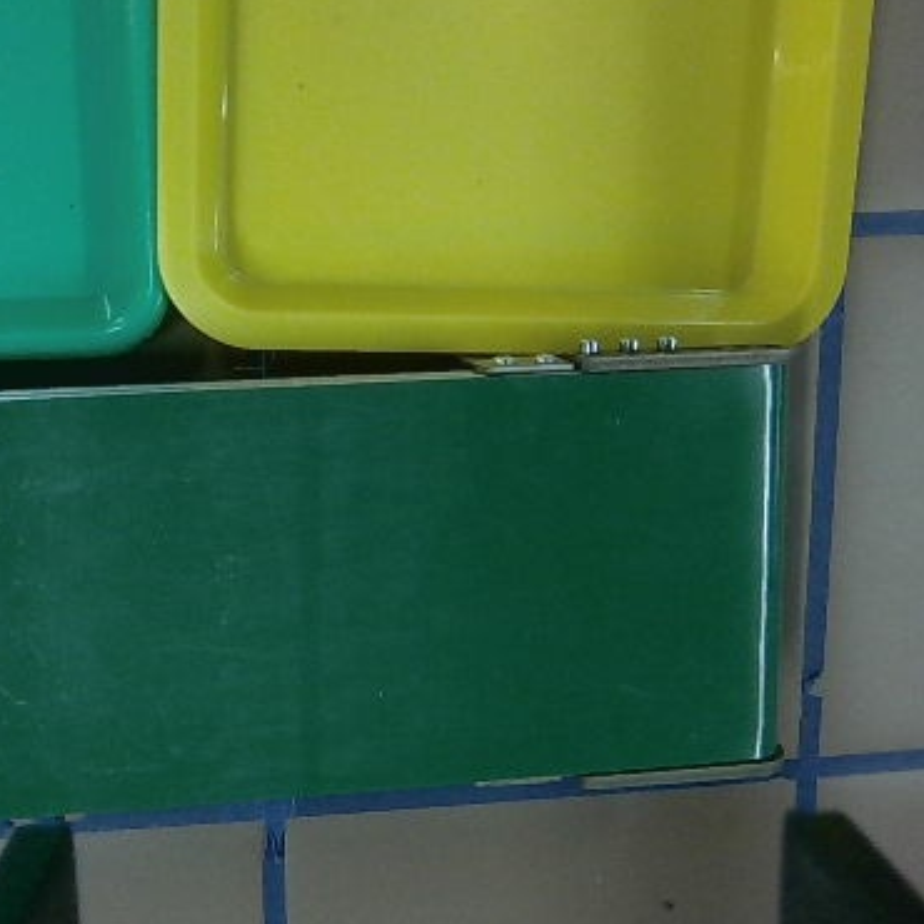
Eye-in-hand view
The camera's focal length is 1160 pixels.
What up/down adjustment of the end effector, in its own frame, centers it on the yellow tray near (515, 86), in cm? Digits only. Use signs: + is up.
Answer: 15.6
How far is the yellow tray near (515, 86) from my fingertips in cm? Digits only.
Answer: 35.3
